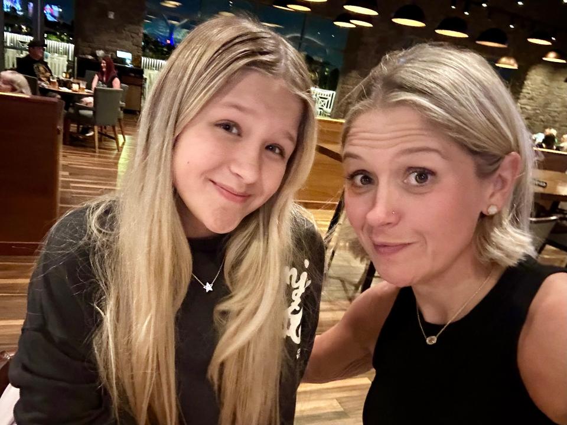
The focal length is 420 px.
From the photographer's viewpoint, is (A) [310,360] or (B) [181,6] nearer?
(A) [310,360]

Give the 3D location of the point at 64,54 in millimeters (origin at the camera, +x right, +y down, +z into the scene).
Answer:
(-4857, -3498, 9359)

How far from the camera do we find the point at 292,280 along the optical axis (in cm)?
125

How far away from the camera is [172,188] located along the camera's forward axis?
3.26 ft

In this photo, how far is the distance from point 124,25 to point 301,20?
4.06 metres

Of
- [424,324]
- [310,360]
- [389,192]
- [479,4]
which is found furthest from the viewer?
[479,4]

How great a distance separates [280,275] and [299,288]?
0.10m

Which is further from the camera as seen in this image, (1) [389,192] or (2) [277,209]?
(2) [277,209]

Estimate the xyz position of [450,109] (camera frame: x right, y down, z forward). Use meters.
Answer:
(0.33, -0.20, 0.84)

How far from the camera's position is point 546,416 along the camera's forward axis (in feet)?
2.78

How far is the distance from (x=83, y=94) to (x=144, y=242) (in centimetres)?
618

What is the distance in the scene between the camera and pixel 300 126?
1113 mm

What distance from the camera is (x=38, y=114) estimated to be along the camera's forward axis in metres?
3.01

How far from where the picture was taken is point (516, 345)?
0.89 m

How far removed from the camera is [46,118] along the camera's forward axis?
3.03 metres

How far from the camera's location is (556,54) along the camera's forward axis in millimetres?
8188

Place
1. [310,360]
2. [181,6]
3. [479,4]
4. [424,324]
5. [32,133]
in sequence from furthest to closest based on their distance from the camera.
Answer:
[181,6]
[479,4]
[32,133]
[310,360]
[424,324]

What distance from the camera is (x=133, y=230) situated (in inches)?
39.6

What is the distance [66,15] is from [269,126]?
33.0 ft

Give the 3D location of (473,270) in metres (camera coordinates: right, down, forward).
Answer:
(0.45, 0.14, 1.01)

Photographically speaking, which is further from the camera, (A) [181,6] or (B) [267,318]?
(A) [181,6]

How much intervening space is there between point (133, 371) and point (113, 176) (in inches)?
177

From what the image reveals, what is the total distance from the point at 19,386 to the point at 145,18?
10116 mm
